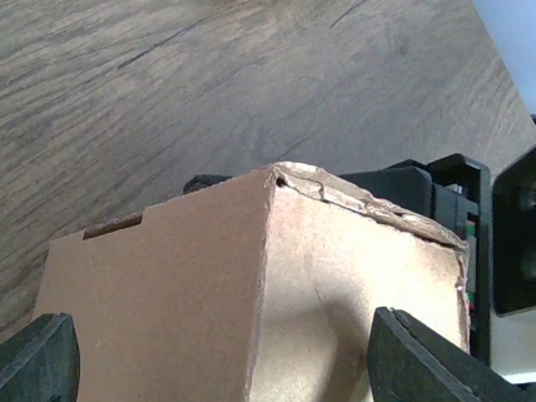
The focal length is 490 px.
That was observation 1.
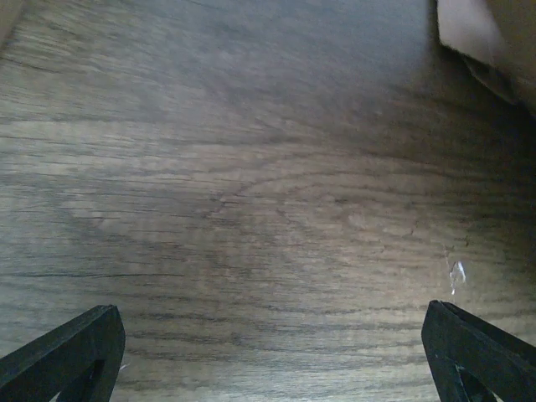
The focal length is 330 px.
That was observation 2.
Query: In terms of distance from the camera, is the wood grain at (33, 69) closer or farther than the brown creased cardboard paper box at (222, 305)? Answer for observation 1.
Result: Farther
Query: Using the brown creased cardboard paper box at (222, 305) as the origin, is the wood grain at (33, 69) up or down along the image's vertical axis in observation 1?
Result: Up
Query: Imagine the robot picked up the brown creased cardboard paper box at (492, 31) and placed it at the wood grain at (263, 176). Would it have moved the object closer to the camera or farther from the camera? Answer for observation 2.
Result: Closer
